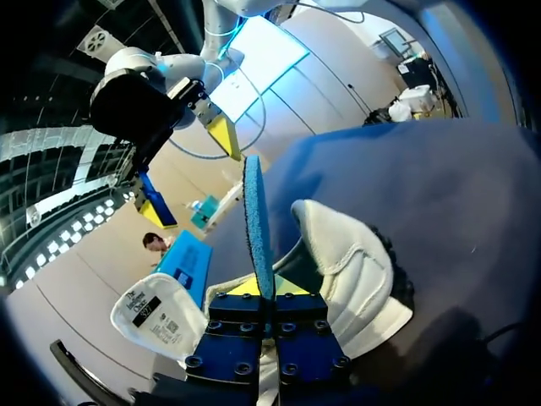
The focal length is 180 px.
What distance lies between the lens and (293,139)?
6.683 feet

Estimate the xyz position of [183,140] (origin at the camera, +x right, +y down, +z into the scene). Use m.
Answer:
(-1.111, -0.859, 2.014)

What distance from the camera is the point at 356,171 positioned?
0.984 feet

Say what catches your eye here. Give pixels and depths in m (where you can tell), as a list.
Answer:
- dark table (456,187)
- white shoe (355,271): 0.080 m
- thin blue insole (254,229)

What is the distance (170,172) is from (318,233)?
2.579m

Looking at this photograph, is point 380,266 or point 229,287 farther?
point 229,287

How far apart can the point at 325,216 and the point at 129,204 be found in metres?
3.041

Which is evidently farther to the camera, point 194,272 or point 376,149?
point 194,272

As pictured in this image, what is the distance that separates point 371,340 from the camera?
89 mm

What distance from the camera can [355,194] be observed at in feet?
0.855

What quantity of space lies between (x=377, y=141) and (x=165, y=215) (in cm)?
38.6

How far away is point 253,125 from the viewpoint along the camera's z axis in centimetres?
195.4

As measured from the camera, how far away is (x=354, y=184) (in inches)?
11.02

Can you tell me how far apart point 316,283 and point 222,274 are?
1.164 ft

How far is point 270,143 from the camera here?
6.735 ft

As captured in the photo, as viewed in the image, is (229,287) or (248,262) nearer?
(229,287)

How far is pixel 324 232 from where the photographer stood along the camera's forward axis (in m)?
0.087

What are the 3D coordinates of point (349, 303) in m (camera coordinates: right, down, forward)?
(0.043, 0.052, 0.079)
